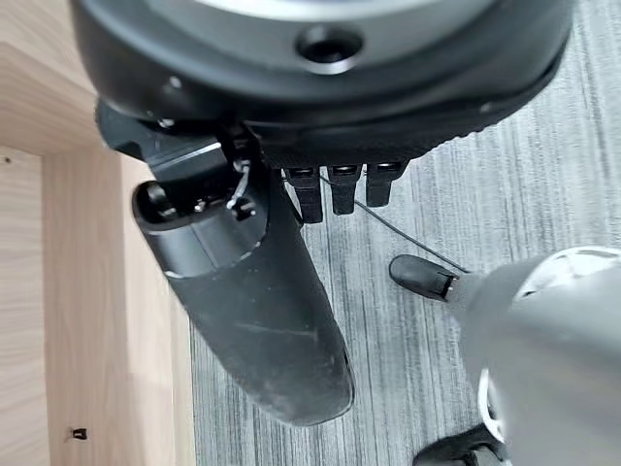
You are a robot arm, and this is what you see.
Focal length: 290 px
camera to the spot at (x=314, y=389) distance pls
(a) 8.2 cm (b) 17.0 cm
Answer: (a)
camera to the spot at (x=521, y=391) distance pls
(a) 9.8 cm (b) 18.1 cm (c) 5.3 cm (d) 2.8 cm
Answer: (b)
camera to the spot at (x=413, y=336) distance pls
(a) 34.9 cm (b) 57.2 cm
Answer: (b)
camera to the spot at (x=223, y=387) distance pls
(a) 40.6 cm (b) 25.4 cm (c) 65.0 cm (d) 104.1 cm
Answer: (c)
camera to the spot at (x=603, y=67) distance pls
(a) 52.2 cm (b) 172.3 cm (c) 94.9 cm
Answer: (a)
